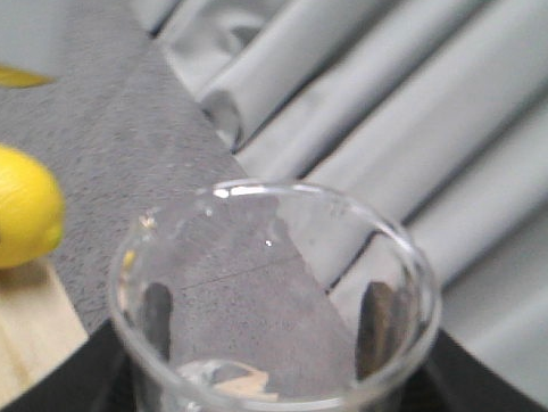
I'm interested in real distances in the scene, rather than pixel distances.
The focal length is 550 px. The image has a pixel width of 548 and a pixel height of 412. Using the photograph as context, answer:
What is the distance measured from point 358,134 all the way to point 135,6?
1.295 feet

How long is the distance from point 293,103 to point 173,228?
56.5cm

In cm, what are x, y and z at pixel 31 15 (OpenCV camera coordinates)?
(-5.6, -4.4, 12.6)

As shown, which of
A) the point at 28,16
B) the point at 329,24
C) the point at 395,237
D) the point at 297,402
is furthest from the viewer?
the point at 329,24

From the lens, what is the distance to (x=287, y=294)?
0.116 metres

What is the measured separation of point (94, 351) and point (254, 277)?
0.035 metres

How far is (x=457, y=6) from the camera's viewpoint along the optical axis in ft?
1.703

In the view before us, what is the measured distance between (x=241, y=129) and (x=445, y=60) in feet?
0.833

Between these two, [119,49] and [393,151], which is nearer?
[393,151]

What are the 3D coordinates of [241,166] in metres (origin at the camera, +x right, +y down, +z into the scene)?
(-0.039, -0.048, 0.673)

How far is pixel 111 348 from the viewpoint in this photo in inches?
3.48

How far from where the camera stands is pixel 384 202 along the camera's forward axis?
570 mm

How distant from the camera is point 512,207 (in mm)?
502

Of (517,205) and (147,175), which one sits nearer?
(517,205)

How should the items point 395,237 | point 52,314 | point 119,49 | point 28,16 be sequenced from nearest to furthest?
point 395,237, point 28,16, point 52,314, point 119,49

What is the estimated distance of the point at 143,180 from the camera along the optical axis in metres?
0.526

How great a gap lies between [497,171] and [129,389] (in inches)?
19.60

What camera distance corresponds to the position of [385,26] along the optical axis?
0.587 meters

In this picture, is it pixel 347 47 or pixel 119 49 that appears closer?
pixel 347 47

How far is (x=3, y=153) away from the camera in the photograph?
1.008ft

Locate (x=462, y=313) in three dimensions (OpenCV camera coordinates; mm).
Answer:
(184, 104, 556)

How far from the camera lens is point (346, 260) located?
10.7 centimetres
